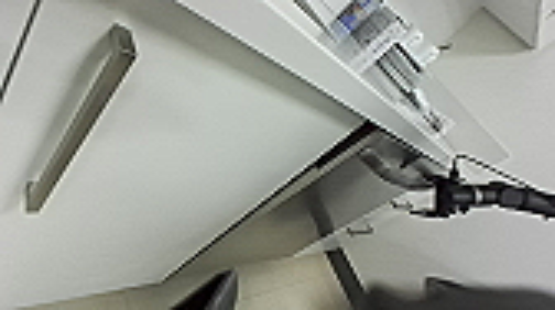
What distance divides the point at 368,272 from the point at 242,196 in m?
1.355

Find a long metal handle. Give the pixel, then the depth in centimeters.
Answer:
[77, 117], 27.2 centimeters

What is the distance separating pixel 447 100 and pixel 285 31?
154.7 centimetres

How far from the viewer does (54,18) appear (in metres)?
0.222

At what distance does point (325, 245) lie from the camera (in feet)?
5.139

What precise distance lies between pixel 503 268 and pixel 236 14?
5.541 ft

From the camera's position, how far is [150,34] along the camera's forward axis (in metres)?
0.261

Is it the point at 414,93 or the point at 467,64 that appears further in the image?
the point at 467,64

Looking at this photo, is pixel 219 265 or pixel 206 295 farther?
pixel 219 265

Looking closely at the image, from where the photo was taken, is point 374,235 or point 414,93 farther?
point 374,235

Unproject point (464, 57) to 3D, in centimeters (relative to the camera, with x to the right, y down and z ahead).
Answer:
(96.5, -50.3, 155.2)

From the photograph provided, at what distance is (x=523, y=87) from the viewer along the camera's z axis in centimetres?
140.7

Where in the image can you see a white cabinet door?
(189, 166)

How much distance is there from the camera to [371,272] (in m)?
1.692

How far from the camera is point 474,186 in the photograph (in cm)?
83.3

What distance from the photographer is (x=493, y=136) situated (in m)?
1.449

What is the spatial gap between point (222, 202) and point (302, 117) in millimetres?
267

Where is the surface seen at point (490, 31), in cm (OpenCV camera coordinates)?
(106.5, -61.9, 150.0)

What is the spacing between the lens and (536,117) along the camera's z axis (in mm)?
1369
